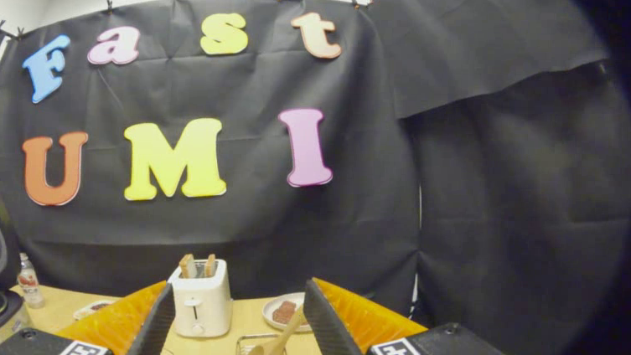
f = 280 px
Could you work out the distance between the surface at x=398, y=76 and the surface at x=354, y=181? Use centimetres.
51.8cm
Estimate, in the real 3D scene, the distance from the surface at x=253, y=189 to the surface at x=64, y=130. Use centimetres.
75.8cm
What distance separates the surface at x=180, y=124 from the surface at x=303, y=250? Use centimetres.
66.6cm
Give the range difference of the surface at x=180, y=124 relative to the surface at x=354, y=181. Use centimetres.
-16.8cm
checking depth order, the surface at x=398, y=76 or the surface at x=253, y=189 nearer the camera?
The surface at x=253, y=189
